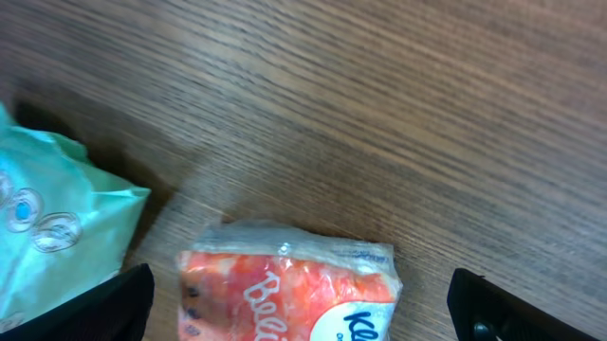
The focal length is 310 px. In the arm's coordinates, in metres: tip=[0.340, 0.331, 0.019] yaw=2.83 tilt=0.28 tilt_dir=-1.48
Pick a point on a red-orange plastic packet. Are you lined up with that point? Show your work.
Red-orange plastic packet: at (283, 284)
Where the gripper would land: (301, 278)
Error right in the picture ≈ -0.006 m
Error up in the picture ≈ -0.003 m
Picture right, in the arm's axes = (cos(yaw), sin(yaw)) = (cos(2.83), sin(2.83)) = (-0.952, 0.307)
Picture up, in the arm's axes = (-sin(yaw), cos(yaw)) = (-0.307, -0.952)
Move = error right × picture right + error up × picture up = -0.006 × (-0.952, 0.307) + (-0.003) × (-0.307, -0.952) = (0.007, 0.001) m
Goal = tip + move = (0.340, 0.331) + (0.007, 0.001) = (0.347, 0.332) m
Distance to move = √(0.007² + 0.001²) = 0.007 m
Lined up (within 0.02 m)? 0.007 < 0.02, so yes
